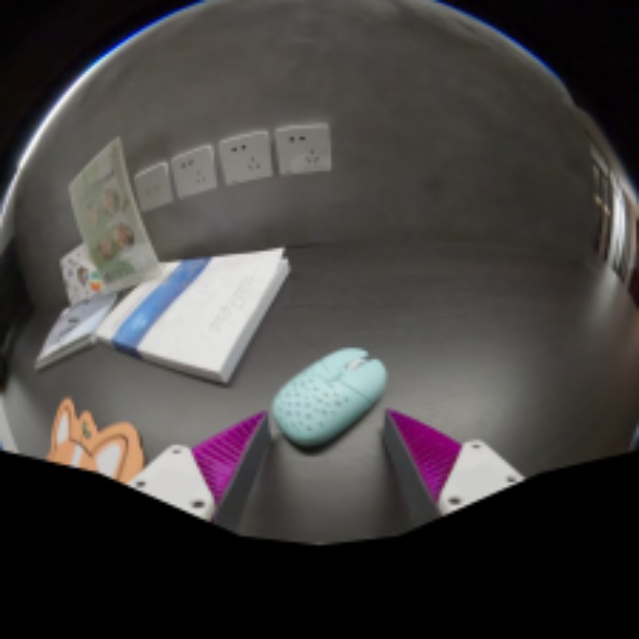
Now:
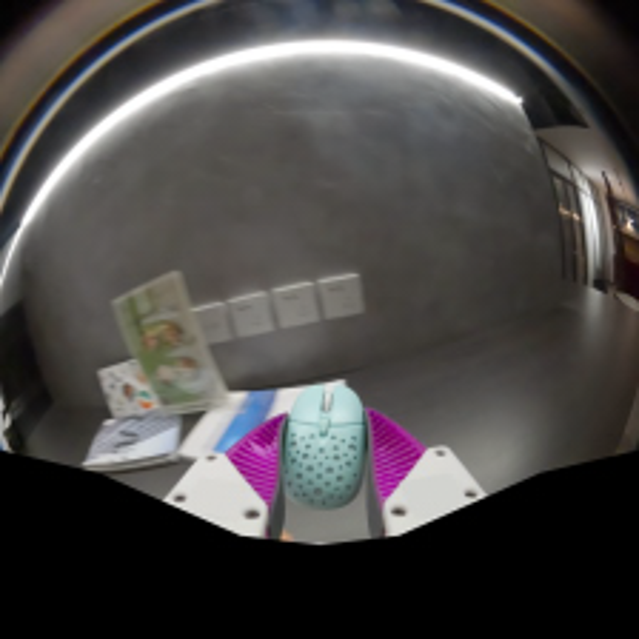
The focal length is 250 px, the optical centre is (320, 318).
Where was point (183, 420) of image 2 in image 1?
[117, 297]
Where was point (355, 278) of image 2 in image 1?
[323, 128]
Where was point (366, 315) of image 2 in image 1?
[333, 175]
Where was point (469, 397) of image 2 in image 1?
[456, 309]
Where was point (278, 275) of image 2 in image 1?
[227, 125]
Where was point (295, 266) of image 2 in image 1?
[248, 115]
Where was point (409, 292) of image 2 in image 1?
[397, 158]
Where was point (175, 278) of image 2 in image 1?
[117, 144]
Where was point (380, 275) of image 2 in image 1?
[359, 130]
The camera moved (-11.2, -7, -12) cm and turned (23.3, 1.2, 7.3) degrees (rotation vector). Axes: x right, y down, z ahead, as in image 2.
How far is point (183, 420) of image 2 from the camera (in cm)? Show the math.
Match in image 1: (117, 297)
Lens distortion: too large to triangulate
Depth ~ 49.5 cm
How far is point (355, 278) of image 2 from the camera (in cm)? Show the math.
Match in image 1: (323, 128)
Lens distortion: too large to triangulate
Depth ~ 54.5 cm
